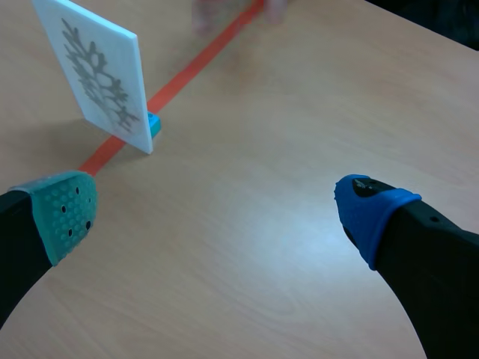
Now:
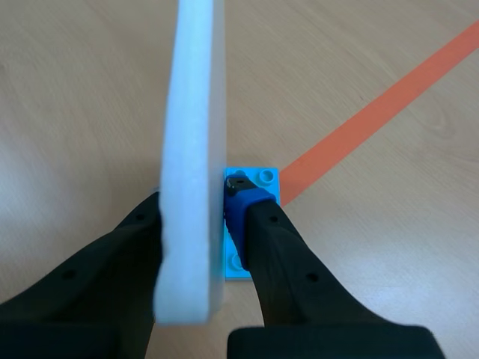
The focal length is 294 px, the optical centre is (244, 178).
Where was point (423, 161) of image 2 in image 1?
[226, 83]
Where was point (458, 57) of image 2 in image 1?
[242, 27]
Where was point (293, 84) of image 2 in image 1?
[147, 57]
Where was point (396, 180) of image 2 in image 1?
[213, 95]
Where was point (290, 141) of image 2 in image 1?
[151, 87]
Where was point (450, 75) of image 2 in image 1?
[238, 37]
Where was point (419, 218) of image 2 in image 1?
[226, 109]
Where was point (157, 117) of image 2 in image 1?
[67, 90]
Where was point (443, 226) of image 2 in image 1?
[239, 111]
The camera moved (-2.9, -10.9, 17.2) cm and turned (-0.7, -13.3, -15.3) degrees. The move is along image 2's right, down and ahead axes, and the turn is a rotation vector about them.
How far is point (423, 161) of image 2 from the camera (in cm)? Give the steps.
Same point in image 1: (226, 83)
Lens distortion: small
Corrected for the turn = (226, 83) rotated by (0.7, 13.3, 15.3) degrees = (321, 85)
Shift in x = 321 - 423 = -102 px
Pixels from centre = 321 - 244 = 77 px
Depth = (focal length * move right - pixels from centre * move ahead) / shift = (294 * (-2.9) - 77 * 17.2) / (-102) = (-852.6 - 1324.4) / (-102) = -2177 / (-102) = 21.3 cm
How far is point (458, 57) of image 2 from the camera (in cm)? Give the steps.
Same point in image 1: (242, 27)
Lens distortion: small
Corrected for the turn = (242, 27) rotated by (0.7, 13.3, 15.3) degrees = (354, 30)
Shift in x = 354 - 458 = -104 px
Pixels from centre = 354 - 244 = 110 px
Depth = (focal length * move right - pixels from centre * move ahead) / shift = (294 * (-2.9) - 110 * 17.2) / (-104) = (-852.6 - 1892) / (-104) = -2744.6 / (-104) = 26.4 cm
